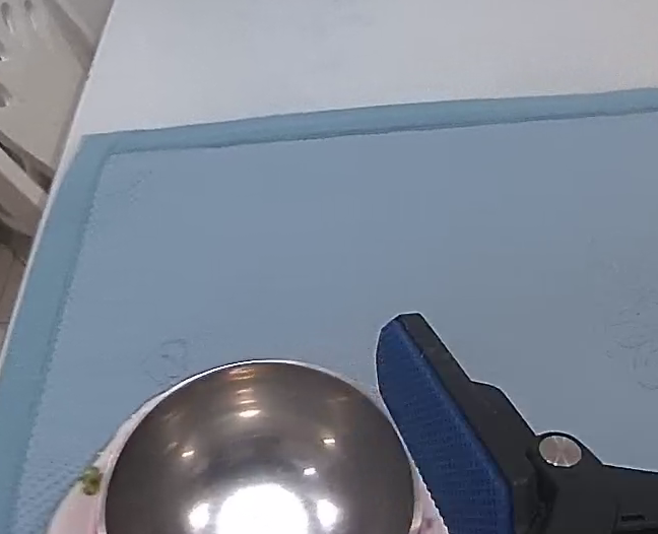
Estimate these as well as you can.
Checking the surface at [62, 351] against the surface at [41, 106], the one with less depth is the surface at [62, 351].
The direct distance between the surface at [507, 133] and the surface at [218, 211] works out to 26 centimetres.
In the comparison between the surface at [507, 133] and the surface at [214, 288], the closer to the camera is the surface at [214, 288].
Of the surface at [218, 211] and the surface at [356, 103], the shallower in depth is the surface at [218, 211].
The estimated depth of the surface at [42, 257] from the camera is 44 centimetres.
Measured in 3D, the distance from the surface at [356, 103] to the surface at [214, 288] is 24 centimetres.
